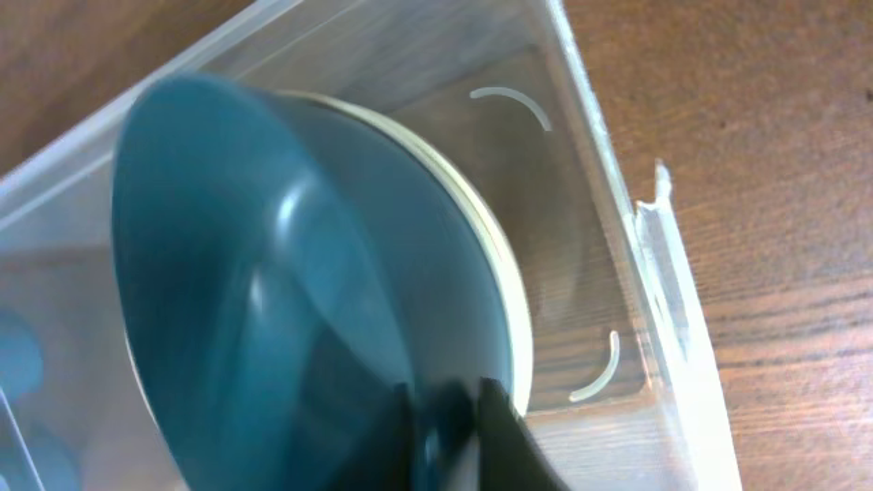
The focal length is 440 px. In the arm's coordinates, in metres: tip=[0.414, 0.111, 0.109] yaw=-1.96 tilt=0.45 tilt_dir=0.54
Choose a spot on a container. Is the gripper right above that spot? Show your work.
Container: pixel (461, 66)
Spot straight below the gripper: (526, 282)
Error right in the image ≈ -0.033 m
Error up in the image ≈ 0.096 m
Image right, in the arm's axes = (cos(yaw), sin(yaw)) = (cos(-1.96), sin(-1.96)) = (-0.379, -0.925)
Image up, in the arm's axes = (-sin(yaw), cos(yaw)) = (0.925, -0.379)
Move = error right × image right + error up × image up = -0.033 × (-0.379, -0.925) + 0.096 × (0.925, -0.379) = (0.101, -0.006) m
New position = tip + move = (0.414, 0.111) + (0.101, -0.006) = (0.515, 0.105) m
Length of the move = √(0.101² + (-0.006)²) = 0.101 m
Lined up (within 0.02 m)? 0.101 ≥ 0.02, so no
